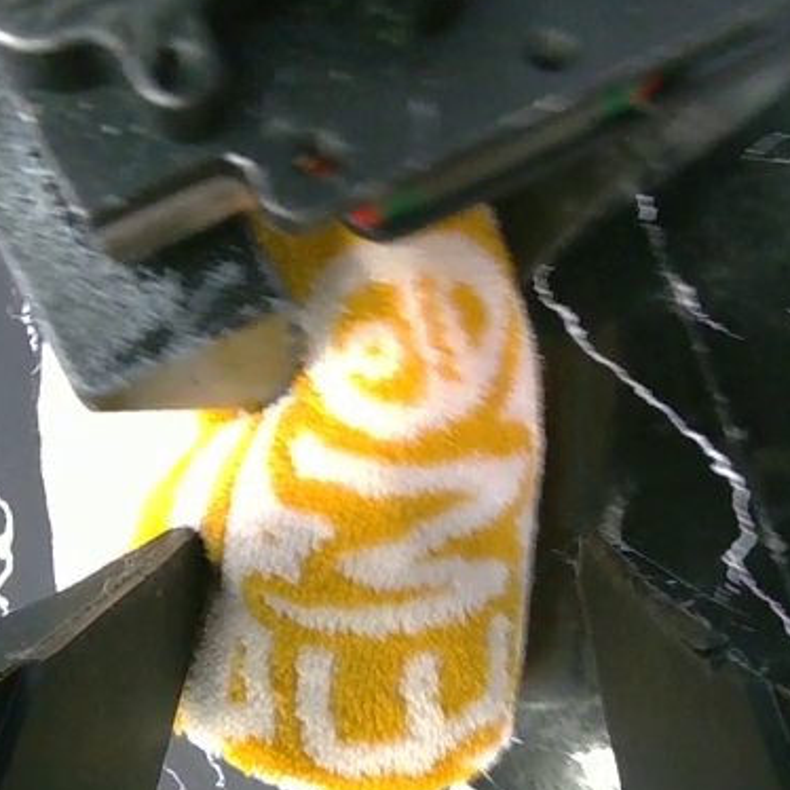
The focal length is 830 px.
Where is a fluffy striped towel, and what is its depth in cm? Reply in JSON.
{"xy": [362, 510], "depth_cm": 13.2}
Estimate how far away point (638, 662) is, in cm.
11.7
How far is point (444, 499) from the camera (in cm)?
13.5
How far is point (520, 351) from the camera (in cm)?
14.4
